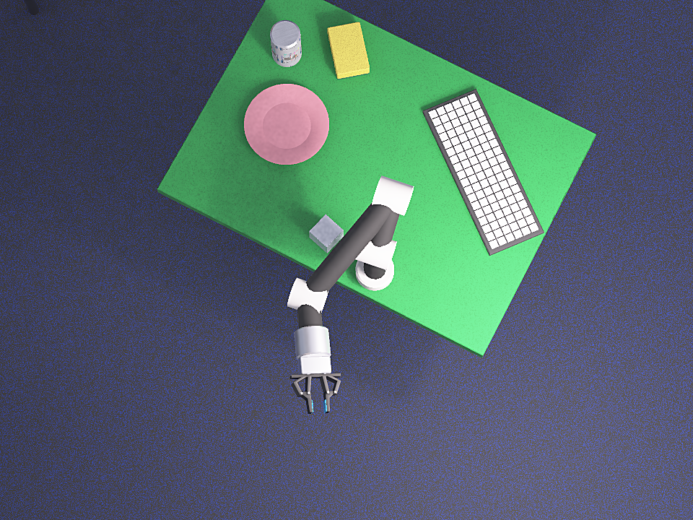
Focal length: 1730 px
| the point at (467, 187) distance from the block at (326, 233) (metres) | 0.33 |
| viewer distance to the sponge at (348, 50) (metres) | 3.84 |
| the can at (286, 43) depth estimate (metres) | 3.75 |
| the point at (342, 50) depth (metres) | 3.84 |
